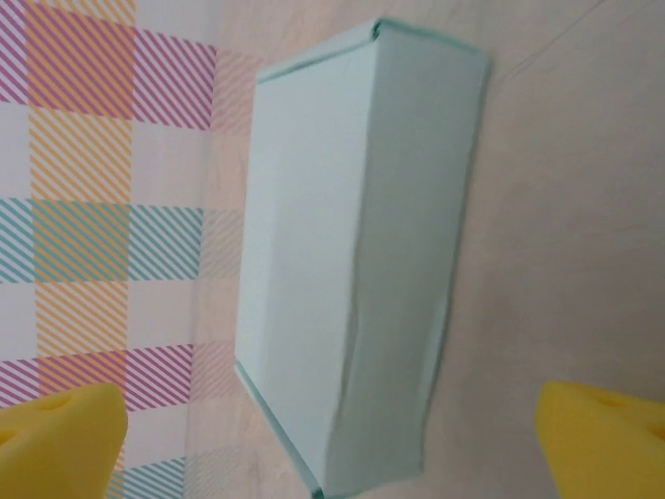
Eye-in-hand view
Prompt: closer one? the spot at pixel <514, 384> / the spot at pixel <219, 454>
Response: The spot at pixel <514, 384>.

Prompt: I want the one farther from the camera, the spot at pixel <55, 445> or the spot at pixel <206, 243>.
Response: The spot at pixel <206, 243>.

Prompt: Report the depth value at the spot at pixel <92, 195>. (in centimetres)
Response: Approximately 42.0 cm.

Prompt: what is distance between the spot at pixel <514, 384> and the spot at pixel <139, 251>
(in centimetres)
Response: Approximately 43.2 cm.

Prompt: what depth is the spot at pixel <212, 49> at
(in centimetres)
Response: Approximately 42.9 cm.

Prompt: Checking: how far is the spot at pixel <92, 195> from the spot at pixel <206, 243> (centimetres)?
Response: Approximately 12.4 cm.

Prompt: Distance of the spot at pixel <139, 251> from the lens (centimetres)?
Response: Approximately 45.7 cm.

